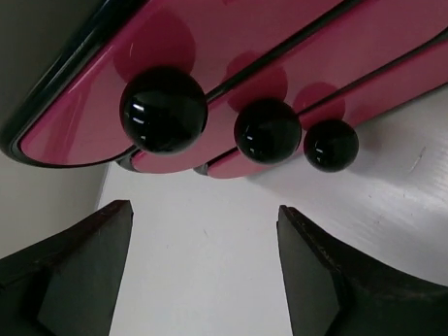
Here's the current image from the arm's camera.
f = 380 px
(1) can u tell if the round black knob at <164, 109> is left or right of gripper
Solution: That's left.
(2) Let me know the depth of the round black knob at <164, 109>. Use cm.
Solution: Approximately 12.7 cm.
